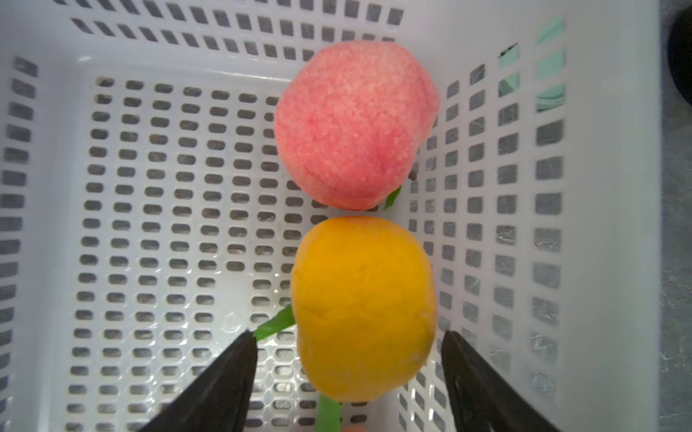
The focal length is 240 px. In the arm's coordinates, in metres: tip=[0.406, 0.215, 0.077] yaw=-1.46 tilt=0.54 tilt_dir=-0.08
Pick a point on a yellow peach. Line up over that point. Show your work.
Yellow peach: at (363, 310)
Going straight down, the gripper lands at: (349, 348)
Error right in the image ≈ 0.005 m
Error up in the image ≈ 0.017 m
Image right, in the arm's axes = (cos(yaw), sin(yaw)) = (cos(-1.46), sin(-1.46)) = (0.111, -0.994)
Image up, in the arm's axes = (-sin(yaw), cos(yaw)) = (0.994, 0.111)
Move = error right × image right + error up × image up = 0.005 × (0.111, -0.994) + 0.017 × (0.994, 0.111) = (0.017, -0.003) m
Target = tip + move = (0.406, 0.215) + (0.017, -0.003) = (0.423, 0.212) m
Length of the move = √(0.017² + (-0.003)²) = 0.017 m
Lined up before moving (within 0.02 m)? 0.017 < 0.02, so yes
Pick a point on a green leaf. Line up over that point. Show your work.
Green leaf: at (275, 323)
Going straight down, the gripper lands at: (349, 348)
Error right in the image ≈ -0.036 m
Error up in the image ≈ -0.004 m
Image right, in the arm's axes = (cos(yaw), sin(yaw)) = (cos(-1.46), sin(-1.46)) = (0.111, -0.994)
Image up, in the arm's axes = (-sin(yaw), cos(yaw)) = (0.994, 0.111)
Move = error right × image right + error up × image up = -0.036 × (0.111, -0.994) + (-0.004) × (0.994, 0.111) = (-0.008, 0.035) m
Target = tip + move = (0.406, 0.215) + (-0.008, 0.035) = (0.398, 0.250) m
Length of the move = √((-0.008)² + 0.035²) = 0.036 m
Lined up before moving (within 0.02 m)? 0.036 ≥ 0.02, so no
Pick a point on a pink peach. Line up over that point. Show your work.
Pink peach: at (355, 124)
Going straight down, the gripper lands at: (349, 348)
Error right in the image ≈ 0.001 m
Error up in the image ≈ 0.079 m
Image right, in the arm's axes = (cos(yaw), sin(yaw)) = (cos(-1.46), sin(-1.46)) = (0.111, -0.994)
Image up, in the arm's axes = (-sin(yaw), cos(yaw)) = (0.994, 0.111)
Move = error right × image right + error up × image up = 0.001 × (0.111, -0.994) + 0.079 × (0.994, 0.111) = (0.079, 0.008) m
Target = tip + move = (0.406, 0.215) + (0.079, 0.008) = (0.485, 0.223) m
Length of the move = √(0.079² + 0.008²) = 0.079 m
Lined up before moving (within 0.02 m)? 0.079 ≥ 0.02, so no
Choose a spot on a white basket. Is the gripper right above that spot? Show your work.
White basket: at (606, 187)
Going straight down, the gripper lands at: (349, 348)
Error right in the image ≈ 0.063 m
Error up in the image ≈ 0.054 m
Image right, in the arm's axes = (cos(yaw), sin(yaw)) = (cos(-1.46), sin(-1.46)) = (0.111, -0.994)
Image up, in the arm's axes = (-sin(yaw), cos(yaw)) = (0.994, 0.111)
Move = error right × image right + error up × image up = 0.063 × (0.111, -0.994) + 0.054 × (0.994, 0.111) = (0.061, -0.057) m
Target = tip + move = (0.406, 0.215) + (0.061, -0.057) = (0.467, 0.158) m
Length of the move = √(0.061² + (-0.057)²) = 0.083 m
Lined up (within 0.02 m)? 0.083 ≥ 0.02, so no
